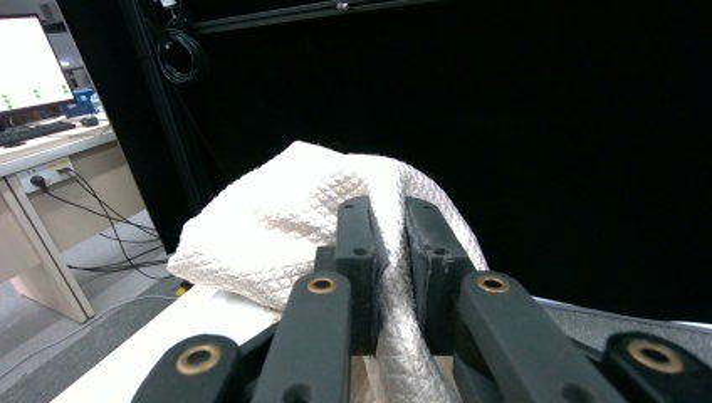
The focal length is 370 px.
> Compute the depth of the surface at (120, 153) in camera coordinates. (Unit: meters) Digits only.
1.547
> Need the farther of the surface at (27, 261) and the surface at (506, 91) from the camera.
surface at (27, 261)
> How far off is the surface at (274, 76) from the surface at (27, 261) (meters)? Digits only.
1.171
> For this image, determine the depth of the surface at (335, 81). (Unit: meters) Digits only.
1.093
